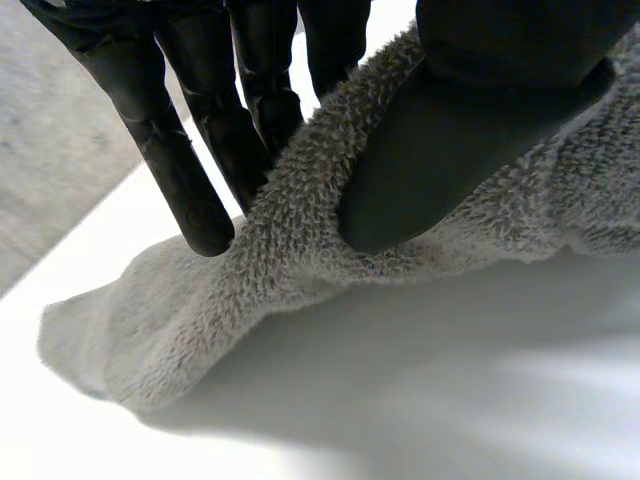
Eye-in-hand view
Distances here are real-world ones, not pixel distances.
Prompt: Point <25, 436> is how far from point <392, 392>?
Response: Around 33.5 centimeters, point to point.

Prompt: what depth is point <344, 339> at
Response: It's about 33.6 centimeters away.

Prompt: Does the gap between the lens and point <25, 436> exceed 20 centimeters?
Response: Yes.

Prompt: Point <371, 305>: more than 20 centimeters from the lens or not?
Response: Yes.

